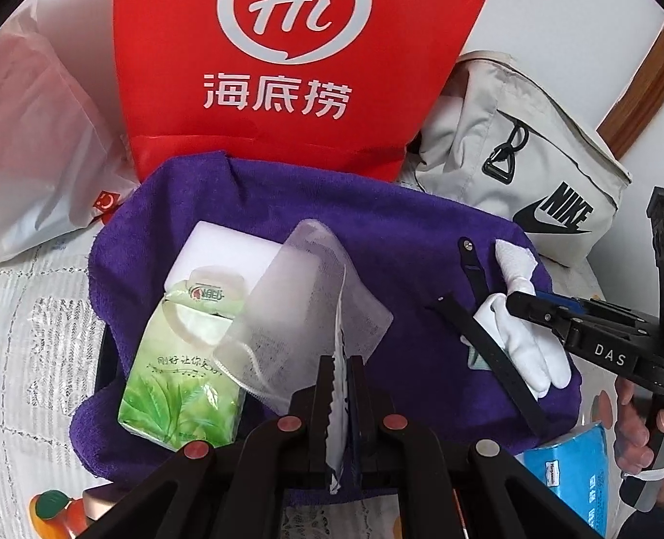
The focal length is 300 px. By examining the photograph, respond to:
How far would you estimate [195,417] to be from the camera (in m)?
0.113

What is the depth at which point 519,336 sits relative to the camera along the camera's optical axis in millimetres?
179

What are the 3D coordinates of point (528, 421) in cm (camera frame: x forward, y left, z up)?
(15.2, -13.6, -10.3)

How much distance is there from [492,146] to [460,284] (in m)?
0.136

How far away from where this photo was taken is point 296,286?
0.160 meters

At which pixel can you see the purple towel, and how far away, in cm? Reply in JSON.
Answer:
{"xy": [416, 243], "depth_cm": 24.9}

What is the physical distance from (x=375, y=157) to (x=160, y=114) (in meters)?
0.166

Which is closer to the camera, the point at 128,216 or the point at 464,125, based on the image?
the point at 128,216

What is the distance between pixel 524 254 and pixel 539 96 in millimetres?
159

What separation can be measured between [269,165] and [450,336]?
0.184 metres

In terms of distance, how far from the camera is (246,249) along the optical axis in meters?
0.165

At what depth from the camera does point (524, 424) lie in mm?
161

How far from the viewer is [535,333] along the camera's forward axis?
17.8 cm

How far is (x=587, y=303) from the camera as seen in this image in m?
0.175

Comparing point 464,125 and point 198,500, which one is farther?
point 464,125

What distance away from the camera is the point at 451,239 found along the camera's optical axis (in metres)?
0.262

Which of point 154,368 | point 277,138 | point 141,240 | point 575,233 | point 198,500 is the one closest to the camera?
point 198,500

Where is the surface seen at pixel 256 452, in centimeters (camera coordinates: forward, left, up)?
(6.4, 2.0, -4.6)
